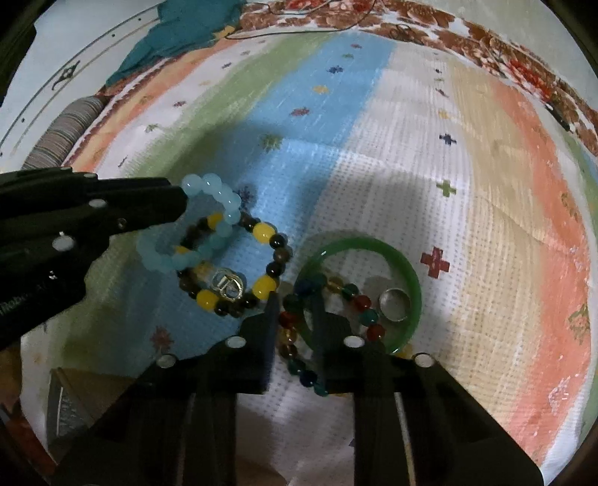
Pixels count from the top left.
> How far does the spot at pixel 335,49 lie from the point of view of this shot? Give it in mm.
271
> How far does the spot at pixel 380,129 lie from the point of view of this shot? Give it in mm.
173
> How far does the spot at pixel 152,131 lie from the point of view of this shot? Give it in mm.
226
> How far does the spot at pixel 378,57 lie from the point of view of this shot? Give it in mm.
249
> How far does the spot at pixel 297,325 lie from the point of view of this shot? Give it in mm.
121
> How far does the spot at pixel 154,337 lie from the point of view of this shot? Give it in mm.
127
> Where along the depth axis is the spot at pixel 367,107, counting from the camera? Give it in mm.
189
